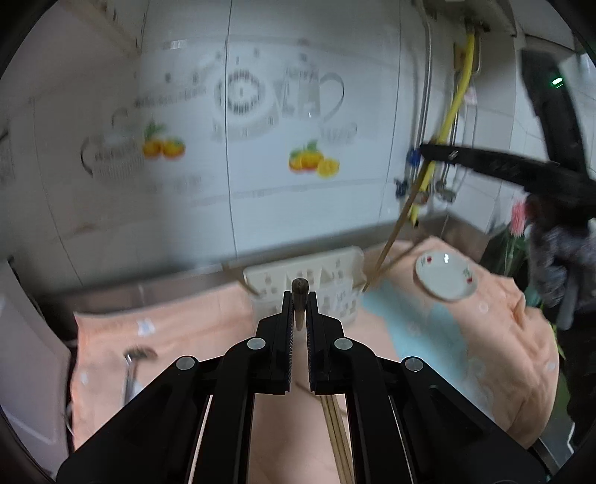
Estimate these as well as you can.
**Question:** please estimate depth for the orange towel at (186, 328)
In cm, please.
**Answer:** 35.9 cm.

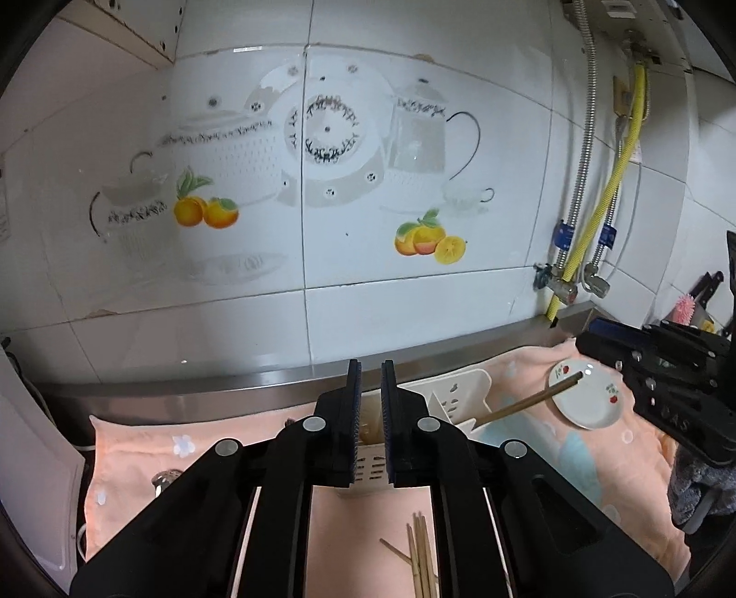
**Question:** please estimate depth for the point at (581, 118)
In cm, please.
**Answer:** 29.1 cm.

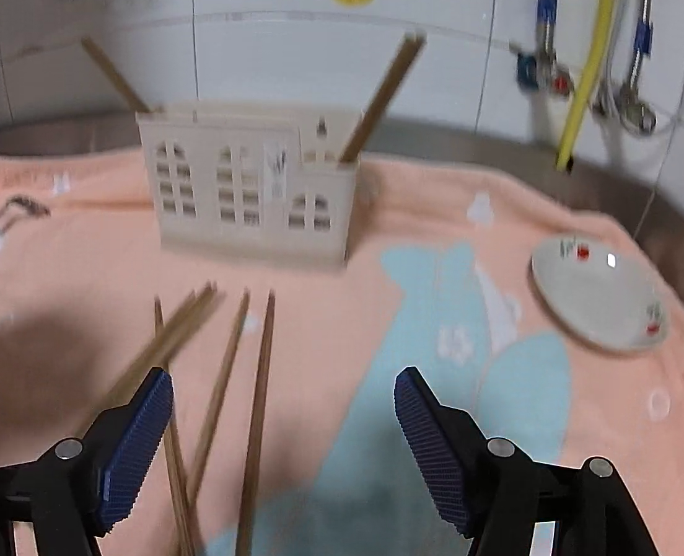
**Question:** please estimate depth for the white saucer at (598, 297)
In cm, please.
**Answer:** 36.5 cm.

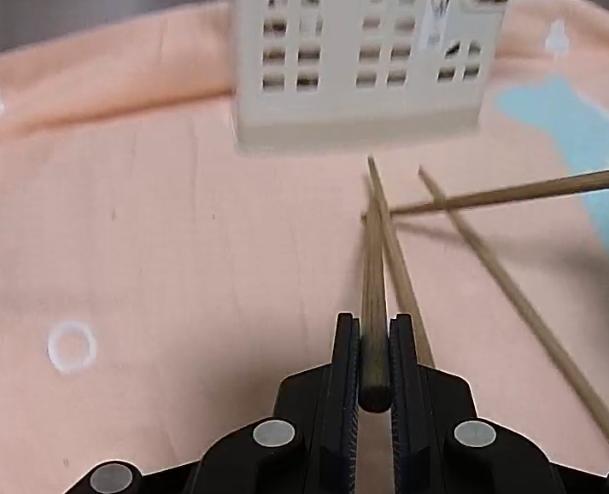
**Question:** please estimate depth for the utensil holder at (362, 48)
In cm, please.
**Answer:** 31.7 cm.

